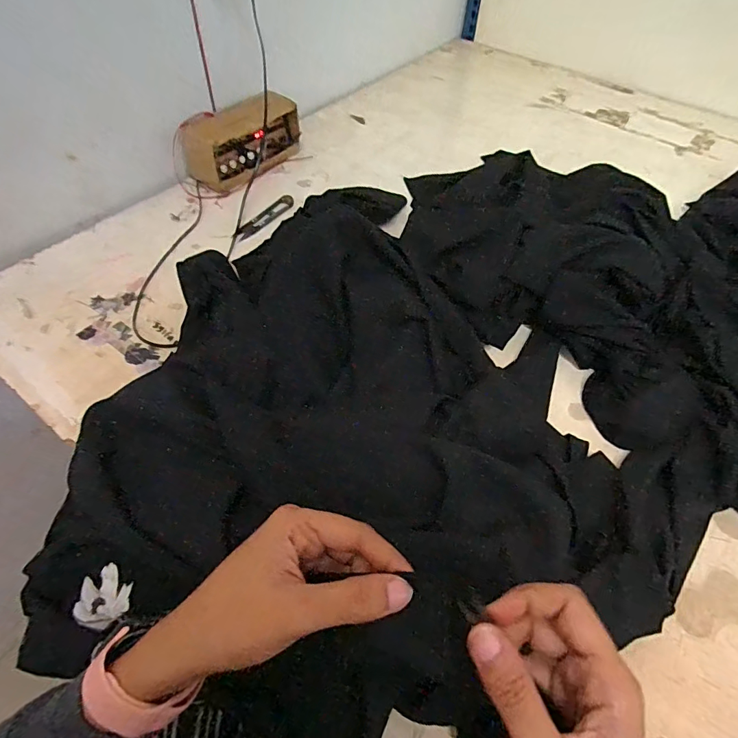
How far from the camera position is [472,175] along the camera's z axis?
684mm

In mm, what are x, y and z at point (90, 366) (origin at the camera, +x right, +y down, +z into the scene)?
(-303, -3, 486)

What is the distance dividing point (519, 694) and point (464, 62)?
3.967 ft

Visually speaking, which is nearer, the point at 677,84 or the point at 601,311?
the point at 601,311

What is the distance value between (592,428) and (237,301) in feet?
1.29

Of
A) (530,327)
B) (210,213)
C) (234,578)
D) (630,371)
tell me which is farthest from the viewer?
(210,213)

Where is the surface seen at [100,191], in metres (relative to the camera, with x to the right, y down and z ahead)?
(-0.377, -0.249, 0.625)

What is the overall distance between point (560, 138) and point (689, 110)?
339 millimetres

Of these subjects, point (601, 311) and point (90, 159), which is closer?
point (601, 311)

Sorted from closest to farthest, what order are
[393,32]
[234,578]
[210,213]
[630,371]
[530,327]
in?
[234,578] < [630,371] < [530,327] < [210,213] < [393,32]

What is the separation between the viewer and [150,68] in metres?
0.58

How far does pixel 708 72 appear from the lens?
0.94 metres

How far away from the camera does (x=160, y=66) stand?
1.943 ft

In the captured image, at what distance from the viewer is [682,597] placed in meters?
0.37

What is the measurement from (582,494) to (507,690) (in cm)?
23.4

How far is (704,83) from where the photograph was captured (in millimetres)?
953

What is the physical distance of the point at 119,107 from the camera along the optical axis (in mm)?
575

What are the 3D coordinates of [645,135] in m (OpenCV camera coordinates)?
(0.519, -0.438, 0.835)

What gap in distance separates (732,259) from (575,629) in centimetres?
55.0

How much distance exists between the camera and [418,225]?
0.56 metres

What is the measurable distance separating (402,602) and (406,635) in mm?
205

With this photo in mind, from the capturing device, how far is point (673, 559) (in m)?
0.37
